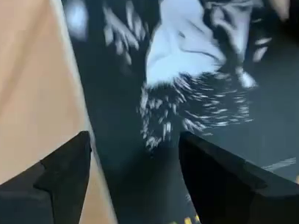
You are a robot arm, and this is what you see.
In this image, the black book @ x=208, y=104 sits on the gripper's right.
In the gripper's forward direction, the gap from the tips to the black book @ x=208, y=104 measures 27 mm.
